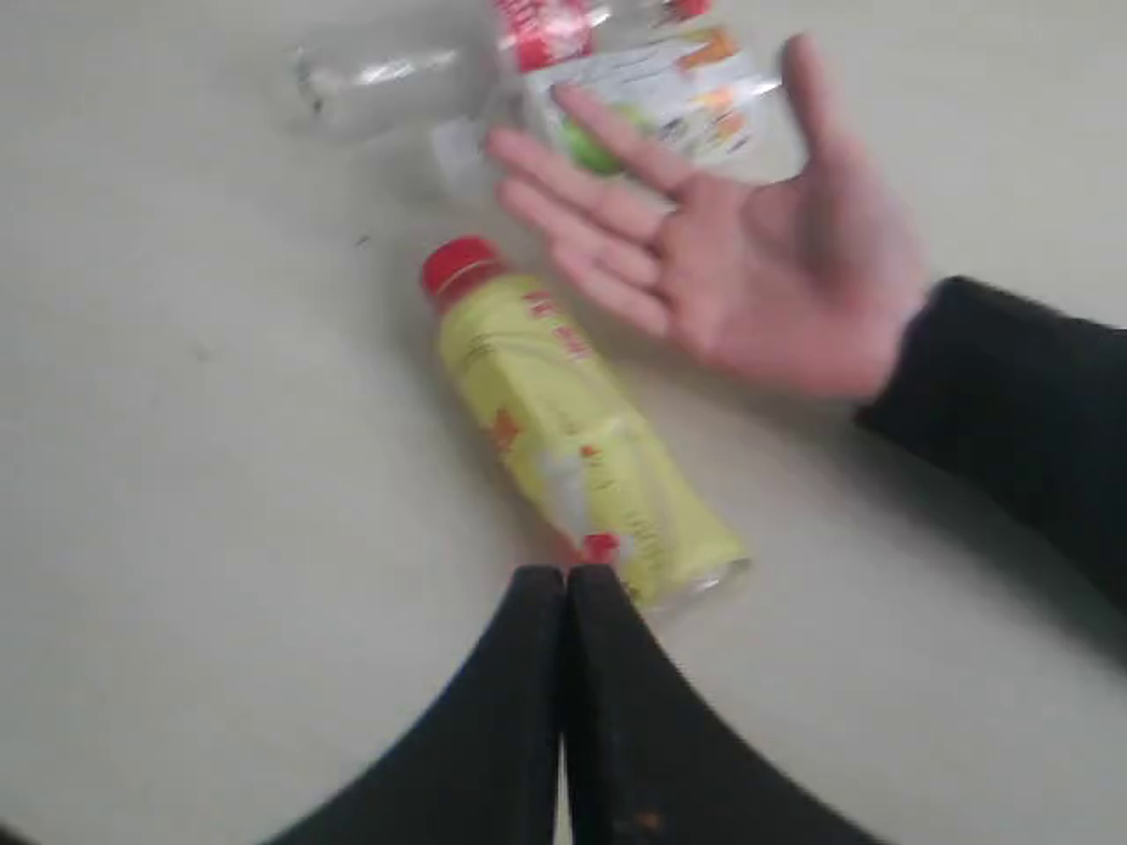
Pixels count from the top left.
the bottle seen at 581,453 est. width: 58 millimeters.
the label seen at 546,34 vs the bottle seen at 581,453 nearer: The bottle.
the bottle seen at 581,453–the label seen at 546,34 distance: 251 millimeters.
